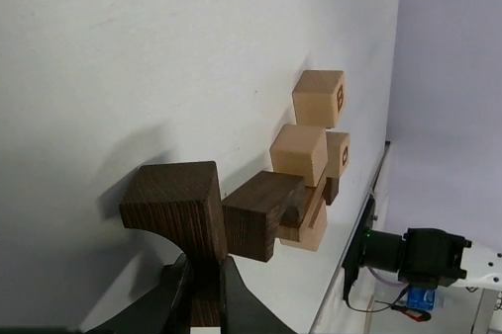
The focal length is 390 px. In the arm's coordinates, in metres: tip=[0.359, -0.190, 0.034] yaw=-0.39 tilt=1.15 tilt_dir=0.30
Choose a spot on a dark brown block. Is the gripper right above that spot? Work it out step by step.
Dark brown block: pixel (273, 196)
Where the gripper would land: (150, 248)
Error right in the picture ≈ 0.080 m
Error up in the picture ≈ 0.011 m
Picture right, in the arm's axes = (cos(yaw), sin(yaw)) = (cos(-0.39), sin(-0.39)) = (0.925, -0.380)
Picture up, in the arm's axes = (-sin(yaw), cos(yaw)) = (0.380, 0.925)
Move = error right × picture right + error up × picture up = 0.080 × (0.925, -0.380) + 0.011 × (0.380, 0.925) = (0.078, -0.020) m
New position = tip + move = (0.359, -0.190) + (0.078, -0.020) = (0.437, -0.210) m
Length of the move = √(0.078² + (-0.020)²) = 0.081 m
Lined up (within 0.02 m)? 0.081 ≥ 0.02, so no
